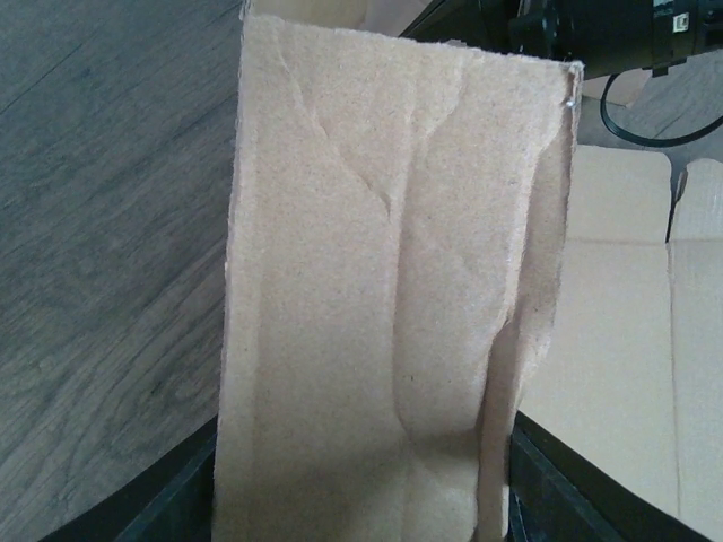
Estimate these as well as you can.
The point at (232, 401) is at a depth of 7.2 centimeters.
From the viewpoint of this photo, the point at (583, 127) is 29.6 centimeters away.
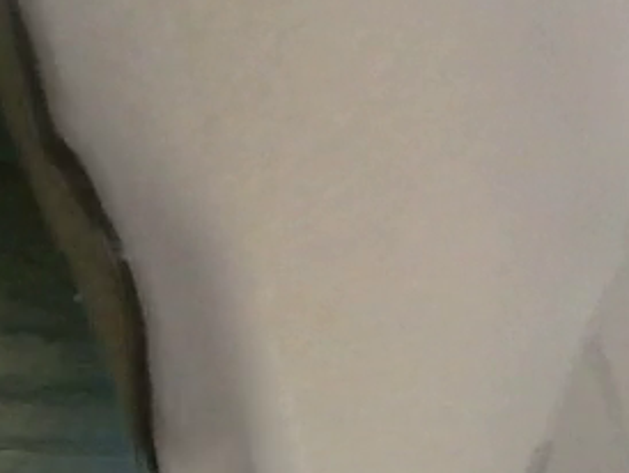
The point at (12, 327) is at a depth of 14.3 centimeters.
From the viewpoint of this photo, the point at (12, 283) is 14.1 centimeters away.
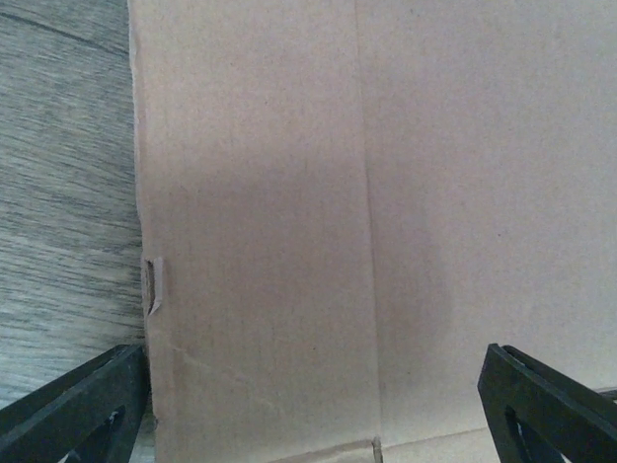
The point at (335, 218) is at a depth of 10.9 centimeters.
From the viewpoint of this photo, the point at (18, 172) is 9.4 centimeters away.
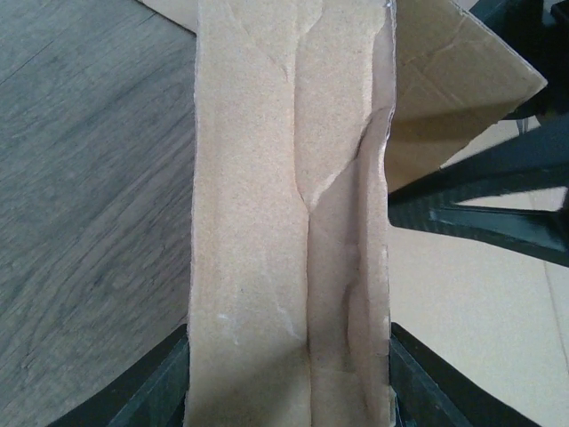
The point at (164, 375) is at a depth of 7.2 centimeters.
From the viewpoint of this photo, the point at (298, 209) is 9.5 centimeters away.
